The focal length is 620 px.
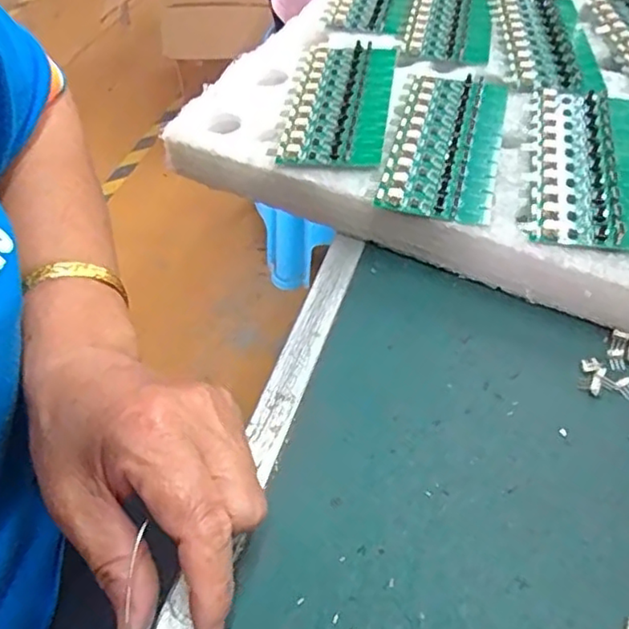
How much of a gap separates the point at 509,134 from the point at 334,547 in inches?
10.67

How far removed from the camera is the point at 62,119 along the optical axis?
350mm

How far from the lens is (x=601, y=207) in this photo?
1.084 feet

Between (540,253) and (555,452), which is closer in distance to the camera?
(555,452)

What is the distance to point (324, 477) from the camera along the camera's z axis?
0.281 meters

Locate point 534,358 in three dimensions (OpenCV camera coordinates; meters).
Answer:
(0.112, 0.022, 0.317)

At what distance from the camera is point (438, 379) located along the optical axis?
1.027 feet

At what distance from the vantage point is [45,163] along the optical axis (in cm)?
32.7

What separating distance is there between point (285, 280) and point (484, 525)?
3.766 feet

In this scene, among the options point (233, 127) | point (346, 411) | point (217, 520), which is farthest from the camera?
point (233, 127)

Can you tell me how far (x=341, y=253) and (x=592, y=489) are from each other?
183 millimetres

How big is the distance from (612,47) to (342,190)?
0.245 metres

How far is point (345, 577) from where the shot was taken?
252mm

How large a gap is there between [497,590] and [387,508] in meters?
0.054

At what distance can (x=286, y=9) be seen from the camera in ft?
3.024

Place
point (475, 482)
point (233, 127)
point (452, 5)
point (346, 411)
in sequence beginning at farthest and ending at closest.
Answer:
point (452, 5), point (233, 127), point (346, 411), point (475, 482)

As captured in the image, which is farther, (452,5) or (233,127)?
(452,5)

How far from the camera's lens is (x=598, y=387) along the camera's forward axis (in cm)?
30.3

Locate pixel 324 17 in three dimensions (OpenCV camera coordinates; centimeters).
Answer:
(0.8, -23.3, 48.8)

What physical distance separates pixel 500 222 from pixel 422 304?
0.060 meters

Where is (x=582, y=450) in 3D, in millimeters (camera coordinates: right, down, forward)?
(123, 63, 286)

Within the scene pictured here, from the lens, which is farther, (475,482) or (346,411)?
(346,411)

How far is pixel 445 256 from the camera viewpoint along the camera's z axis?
35.0 cm
